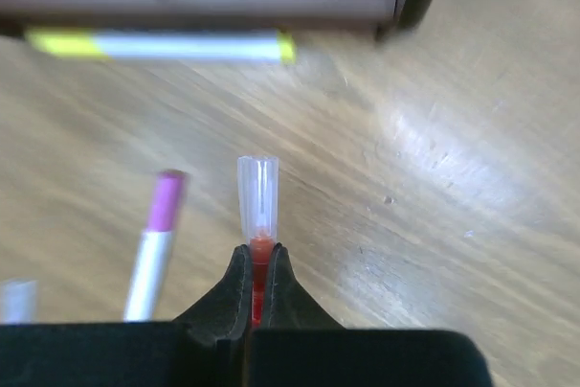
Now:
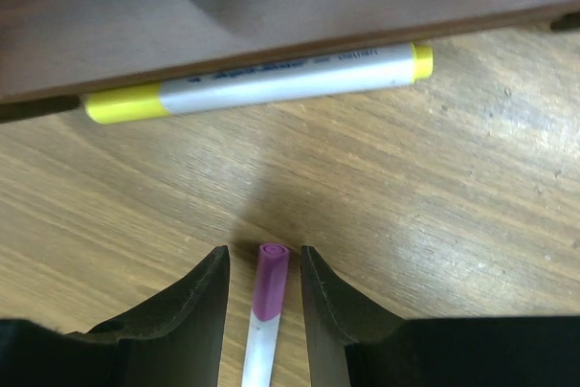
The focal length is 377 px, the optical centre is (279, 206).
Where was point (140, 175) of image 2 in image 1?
[74, 104]
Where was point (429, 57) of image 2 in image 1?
[290, 44]
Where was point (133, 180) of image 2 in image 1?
[68, 107]
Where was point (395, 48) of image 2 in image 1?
[269, 34]
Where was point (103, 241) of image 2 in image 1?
[34, 156]
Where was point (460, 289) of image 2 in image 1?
[308, 227]
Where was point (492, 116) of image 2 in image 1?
[336, 96]
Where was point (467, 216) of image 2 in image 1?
[315, 169]
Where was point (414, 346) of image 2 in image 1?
on the gripper
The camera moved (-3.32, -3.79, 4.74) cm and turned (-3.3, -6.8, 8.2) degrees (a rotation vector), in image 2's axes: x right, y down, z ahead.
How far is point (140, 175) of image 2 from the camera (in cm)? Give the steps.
Same point in image 1: (74, 104)
Lens distortion: small
Without the rotation = (74, 104) rotated by (3.3, 6.8, -8.2) degrees = (113, 113)
Shift in y = 113 − 175 = -62 px
Pixels from centre = 113 − 206 = -93 px
Depth = (focal length × move down − pixels from centre × move ahead) / shift = (377 × (-3.79) − (-93) × 4.74) / (-62) = (-1428.83 − (-440.82)) / (-62) = -988.01 / (-62) = 15.9 cm
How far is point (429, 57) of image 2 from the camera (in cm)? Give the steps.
Same point in image 1: (290, 44)
Lens distortion: small
Without the rotation = (290, 44) rotated by (3.3, 6.8, -8.2) degrees = (310, 13)
Shift in x = 310 − 429 = -119 px
Pixels from centre = 310 − 279 = 31 px
Depth = (focal length × move right − pixels from centre × move ahead) / shift = (377 × (-3.32) − 31 × 4.74) / (-119) = (-1251.64 − 146.94) / (-119) = -1398.58 / (-119) = 11.8 cm
